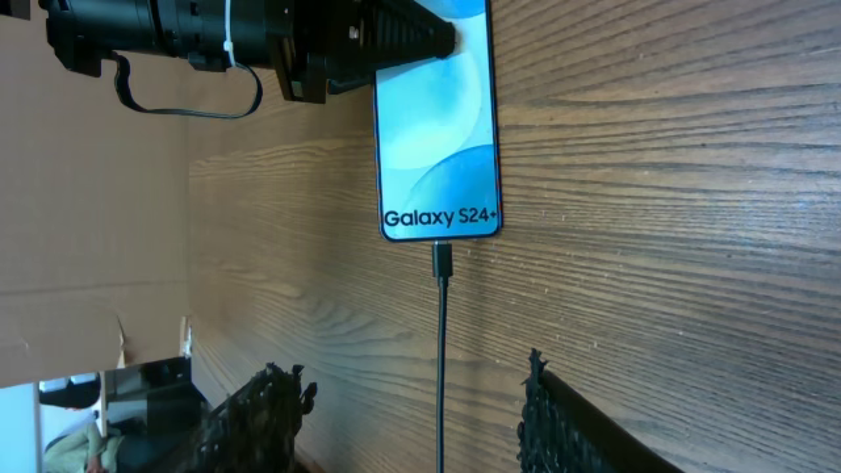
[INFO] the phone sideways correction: right 0.009 metres
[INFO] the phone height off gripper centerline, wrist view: up 0.041 metres
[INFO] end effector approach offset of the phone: 0.204 metres
